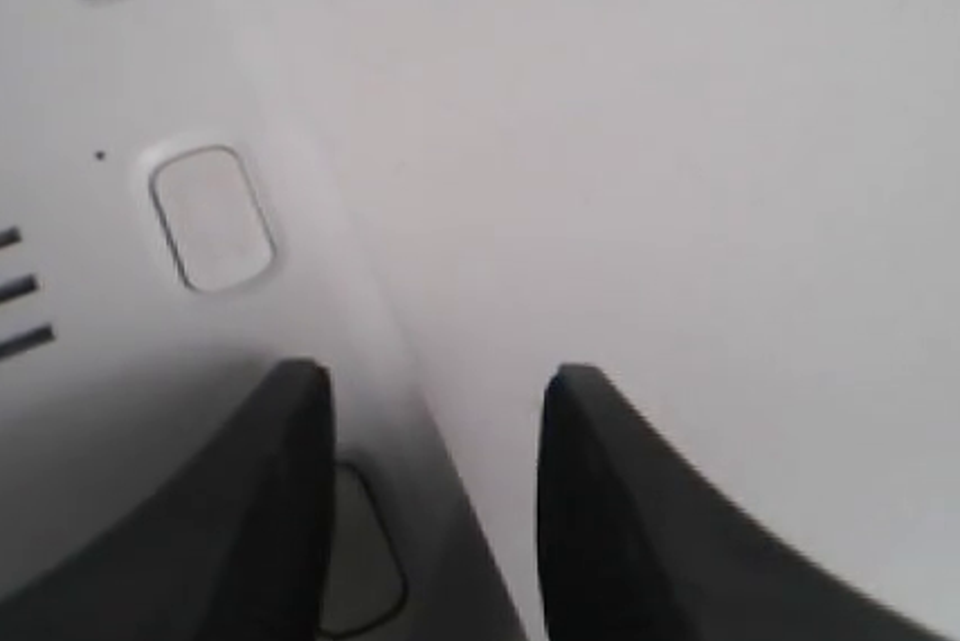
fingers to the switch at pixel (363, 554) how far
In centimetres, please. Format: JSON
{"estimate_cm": 0.9}
